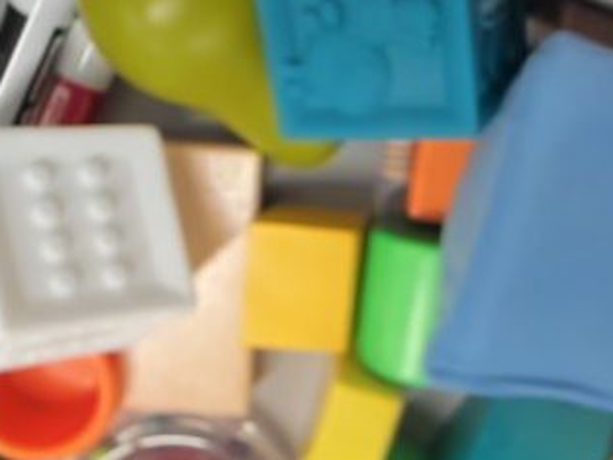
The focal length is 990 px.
Of the spot at pixel [255, 302] and the spot at pixel [298, 55], nearest the camera position is the spot at pixel [298, 55].
Measured point to point, the spot at pixel [124, 400] and the spot at pixel [271, 208] are 3 inches apart.
The camera depth at the spot at pixel [271, 208] is 13 inches.
Of the spot at pixel [214, 251] and the spot at pixel [604, 237], the one sitting further away is the spot at pixel [214, 251].
The depth of the spot at pixel [124, 400] is 13 inches.
From the viewpoint of this photo, the spot at pixel [302, 306] is 12 inches away.
